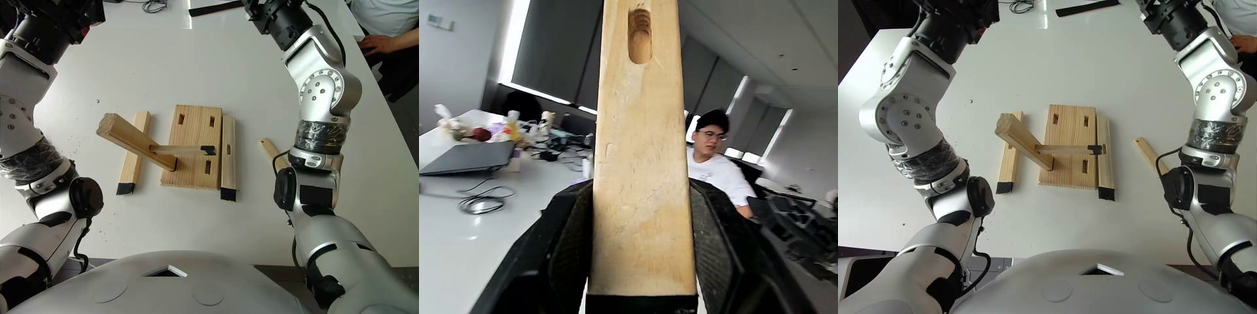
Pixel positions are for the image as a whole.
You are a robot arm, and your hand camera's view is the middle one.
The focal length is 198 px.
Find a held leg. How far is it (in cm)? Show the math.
Pixel: (641, 117)
Edges: (595, 157), (686, 157)
Span in pixels = 686 - 595 = 91 px
True span ~ 3.9 cm
Distance = focal length * true span / span in pixels = 198 * 3.9 / 91 = 8.5 cm
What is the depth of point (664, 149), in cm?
8.5
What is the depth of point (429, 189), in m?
0.547
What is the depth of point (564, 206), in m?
0.067
